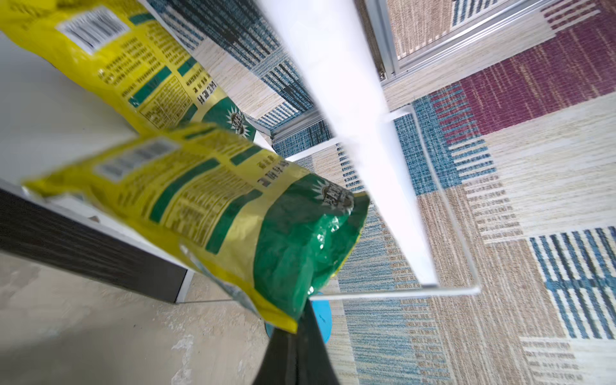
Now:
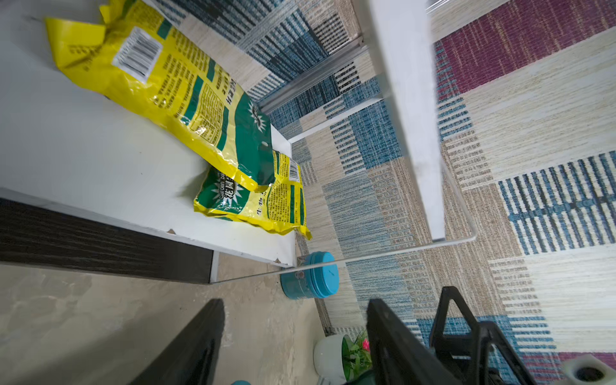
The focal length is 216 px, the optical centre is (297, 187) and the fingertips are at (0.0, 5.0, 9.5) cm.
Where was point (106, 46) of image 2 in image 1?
[57, 13]
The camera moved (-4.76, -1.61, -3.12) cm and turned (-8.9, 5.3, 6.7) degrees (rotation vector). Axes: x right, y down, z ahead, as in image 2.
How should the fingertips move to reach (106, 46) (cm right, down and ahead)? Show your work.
Match in image 1: (57, 13)
Lens distortion: small
Without the rotation = (57, 13) rotated by (8.9, -5.3, -6.7) degrees = (-67, -40)
Parallax in x = -67 - 106 = -173 px
Pixels from centre = -67 - 297 = -364 px
Depth = (focal length * move right - pixels from centre * move ahead) / parallax = (216 * (-4.76) - (-364) * (-3.12)) / (-173) = (-1028.16 - 1135.68) / (-173) = -2163.84 / (-173) = 12.5 cm
Right of the camera: about -11.1 cm
Down from the camera: about -7.7 cm
Offset = (right, down, depth) - fingertips = (-11.1, -7.7, 12.5) - (0.0, 5.0, 9.5) = (-11.1, -12.7, 3.0) cm
Between the fingers? no
